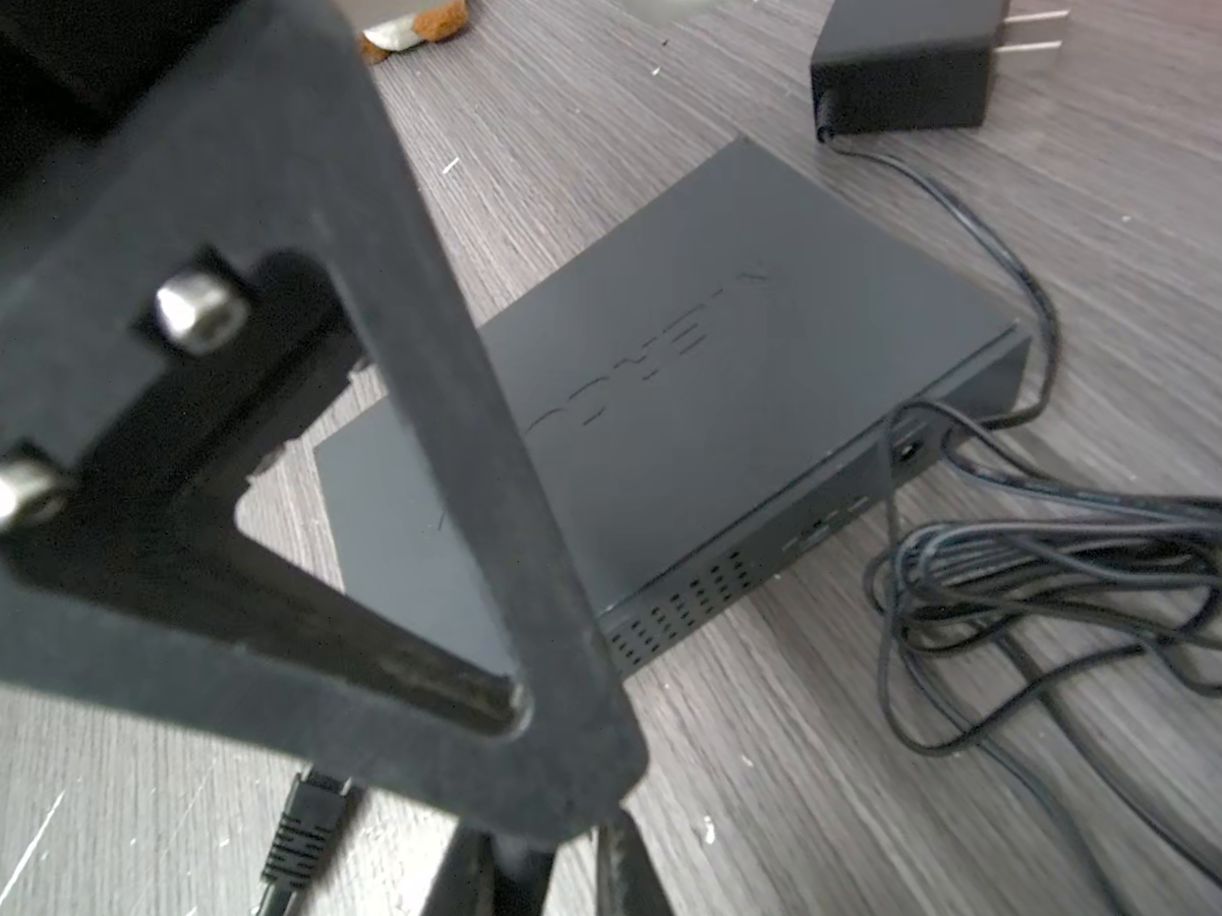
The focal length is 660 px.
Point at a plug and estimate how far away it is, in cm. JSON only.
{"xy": [914, 44], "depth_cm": 18.6}
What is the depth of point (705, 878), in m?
0.13
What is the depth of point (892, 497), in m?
0.15
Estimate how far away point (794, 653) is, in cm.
14.5
